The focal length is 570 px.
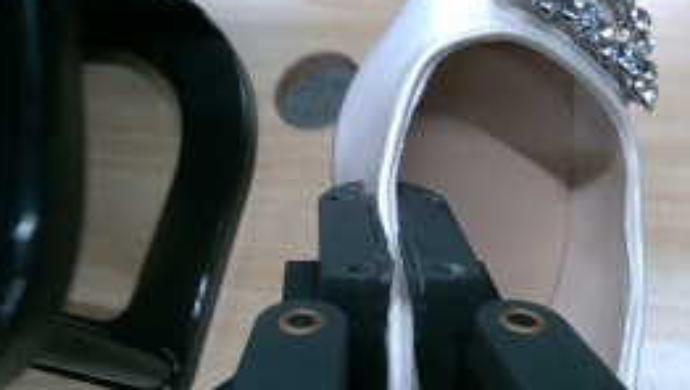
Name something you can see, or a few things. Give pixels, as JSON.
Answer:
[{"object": "white high-heeled shoe", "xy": [512, 148]}]

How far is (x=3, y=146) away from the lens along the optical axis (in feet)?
0.53

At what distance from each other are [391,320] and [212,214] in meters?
0.21

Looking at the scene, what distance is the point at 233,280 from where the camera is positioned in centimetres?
27.3

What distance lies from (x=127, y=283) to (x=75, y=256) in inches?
4.72

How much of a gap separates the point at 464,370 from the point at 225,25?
31.1 centimetres

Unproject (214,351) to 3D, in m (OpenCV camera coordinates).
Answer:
(-0.060, 0.072, 0.260)

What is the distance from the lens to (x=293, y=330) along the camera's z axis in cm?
7.1

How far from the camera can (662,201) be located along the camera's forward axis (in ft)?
0.78

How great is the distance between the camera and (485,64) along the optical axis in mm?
160

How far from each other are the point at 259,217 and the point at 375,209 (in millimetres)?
184

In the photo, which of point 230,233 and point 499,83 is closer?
point 499,83

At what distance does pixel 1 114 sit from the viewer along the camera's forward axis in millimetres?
163

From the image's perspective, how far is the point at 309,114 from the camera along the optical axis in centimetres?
30.8

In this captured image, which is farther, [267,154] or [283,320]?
[267,154]

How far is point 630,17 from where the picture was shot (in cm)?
14.0

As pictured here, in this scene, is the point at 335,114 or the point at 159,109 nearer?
the point at 335,114

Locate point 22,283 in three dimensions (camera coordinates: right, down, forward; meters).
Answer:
(-0.093, 0.026, 0.162)
